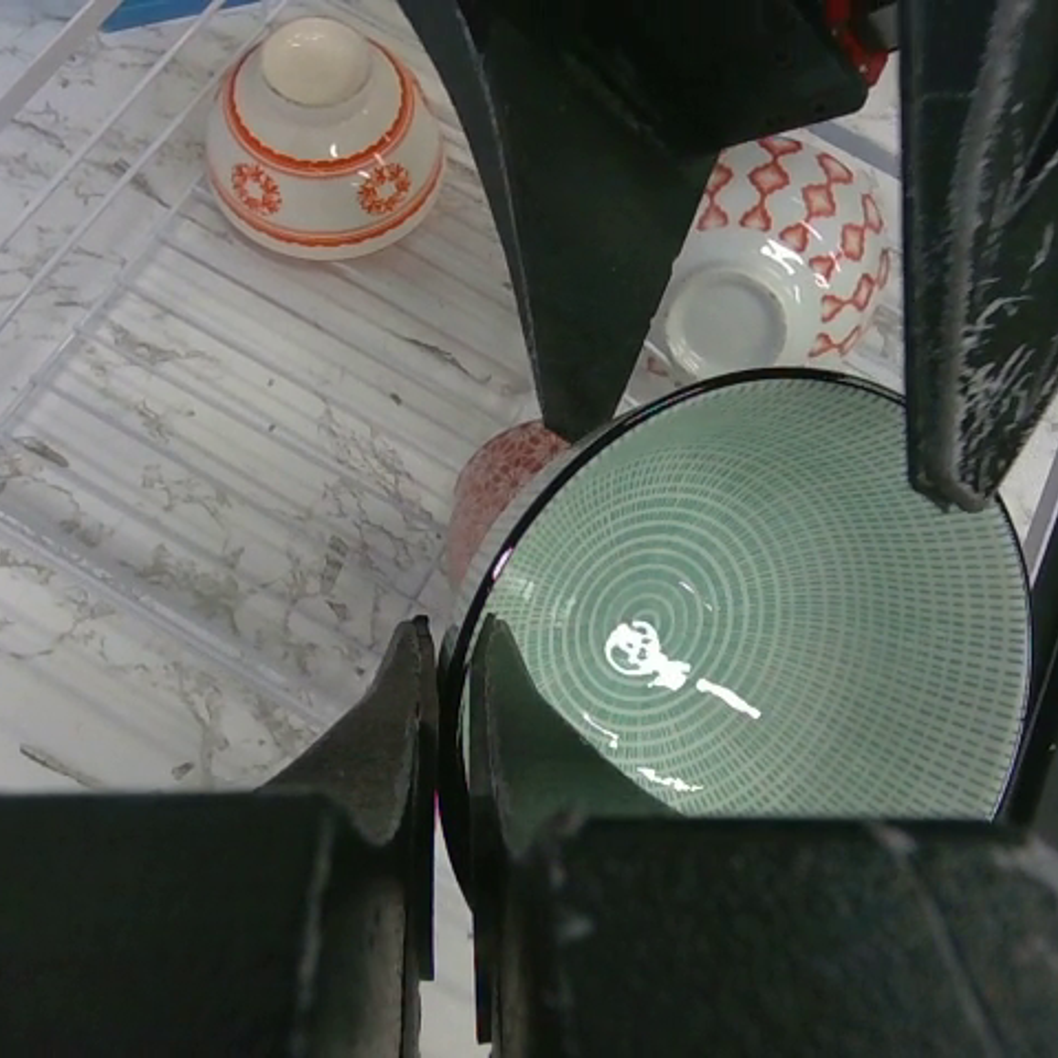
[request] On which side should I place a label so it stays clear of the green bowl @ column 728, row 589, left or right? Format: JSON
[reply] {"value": "left"}
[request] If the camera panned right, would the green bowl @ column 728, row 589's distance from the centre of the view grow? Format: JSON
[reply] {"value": "no"}
